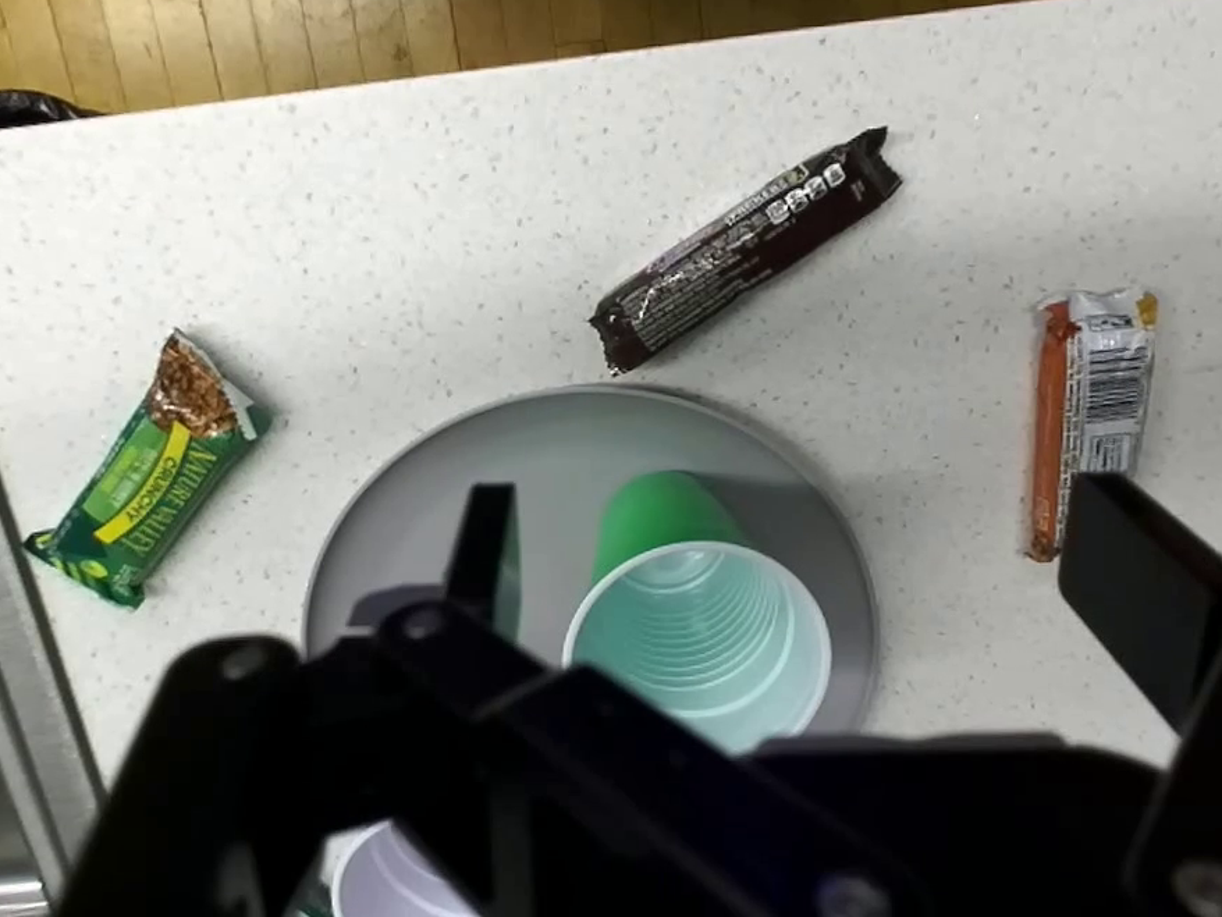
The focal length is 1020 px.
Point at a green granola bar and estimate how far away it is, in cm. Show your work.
Pixel: (192, 427)
Edge pixels: (75, 581), (222, 377)
Span in pixels = sqrt((222 - 75)^2 + (581 - 377)^2) = 251 px
Real span: about 11.4 cm
Distance = focal length * real span / span in pixels = 1020 * 11.4 / 251 = 46.3 cm
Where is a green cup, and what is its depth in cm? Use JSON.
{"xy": [699, 622], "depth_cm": 45.5}
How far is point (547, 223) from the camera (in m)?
0.421
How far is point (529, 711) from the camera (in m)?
0.091
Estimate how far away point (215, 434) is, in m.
0.426
